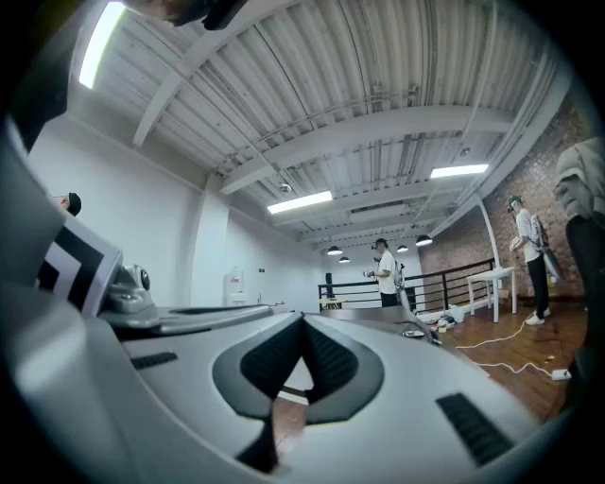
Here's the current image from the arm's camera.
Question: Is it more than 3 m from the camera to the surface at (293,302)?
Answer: yes

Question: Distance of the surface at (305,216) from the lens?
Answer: ~3.72 m

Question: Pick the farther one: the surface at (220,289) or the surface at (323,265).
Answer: the surface at (323,265)

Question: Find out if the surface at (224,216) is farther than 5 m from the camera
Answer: no

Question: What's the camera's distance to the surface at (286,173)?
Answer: ~2.55 m

